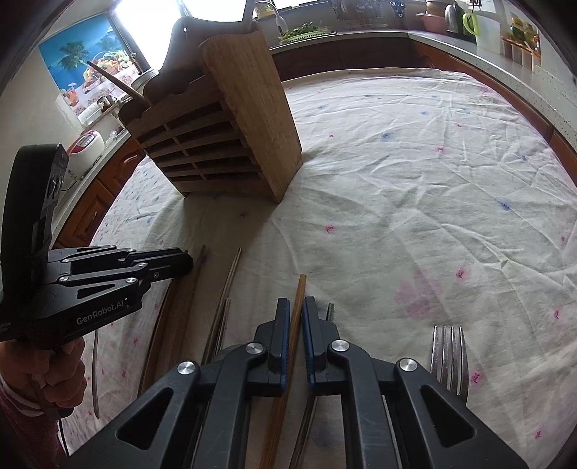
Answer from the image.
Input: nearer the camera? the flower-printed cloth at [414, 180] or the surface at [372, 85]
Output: the flower-printed cloth at [414, 180]
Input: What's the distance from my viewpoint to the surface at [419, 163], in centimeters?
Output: 16.0 cm
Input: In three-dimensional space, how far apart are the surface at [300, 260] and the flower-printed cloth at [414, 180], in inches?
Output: 4.3 in
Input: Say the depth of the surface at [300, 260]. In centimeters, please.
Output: 14.6 cm
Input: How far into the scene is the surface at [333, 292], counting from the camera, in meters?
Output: 0.128 m
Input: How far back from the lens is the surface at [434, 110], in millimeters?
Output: 199 mm
